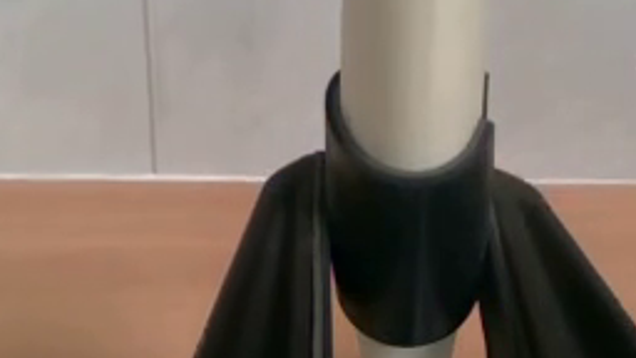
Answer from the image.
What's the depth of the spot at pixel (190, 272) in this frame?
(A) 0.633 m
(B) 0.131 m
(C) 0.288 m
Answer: A
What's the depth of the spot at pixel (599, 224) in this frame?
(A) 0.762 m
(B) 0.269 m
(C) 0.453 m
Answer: A
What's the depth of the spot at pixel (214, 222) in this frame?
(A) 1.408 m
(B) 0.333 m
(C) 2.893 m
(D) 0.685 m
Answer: D
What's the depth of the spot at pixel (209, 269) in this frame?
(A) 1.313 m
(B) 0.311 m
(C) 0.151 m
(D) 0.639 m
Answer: D
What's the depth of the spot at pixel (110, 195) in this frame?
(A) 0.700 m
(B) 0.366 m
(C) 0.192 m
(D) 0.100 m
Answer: A
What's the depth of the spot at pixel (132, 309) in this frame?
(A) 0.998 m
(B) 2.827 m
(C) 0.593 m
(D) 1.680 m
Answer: C
